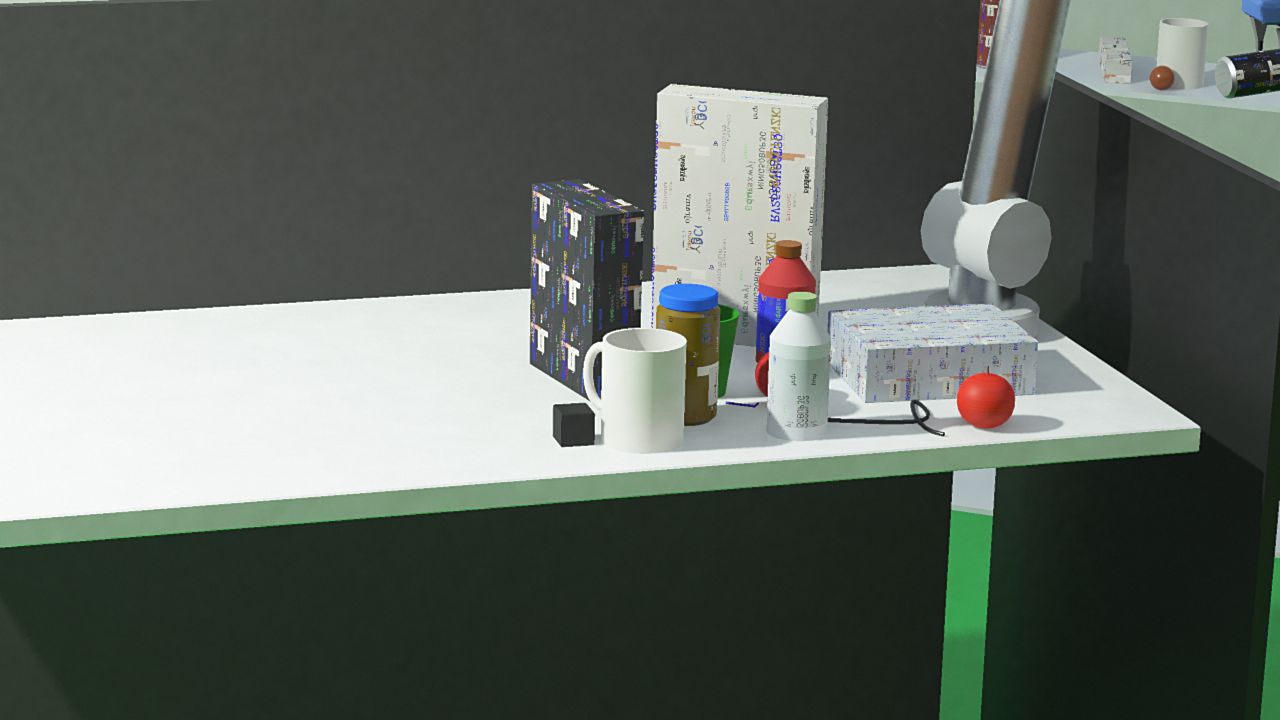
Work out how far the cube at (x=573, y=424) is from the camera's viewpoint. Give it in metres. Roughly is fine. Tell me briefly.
The cube at (x=573, y=424) sits about 3.4 meters away.
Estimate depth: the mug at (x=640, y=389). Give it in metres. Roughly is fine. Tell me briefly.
It's roughly 3.3 meters from the lens.
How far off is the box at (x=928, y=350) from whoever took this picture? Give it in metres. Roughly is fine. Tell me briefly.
It's roughly 3.5 meters from the lens.
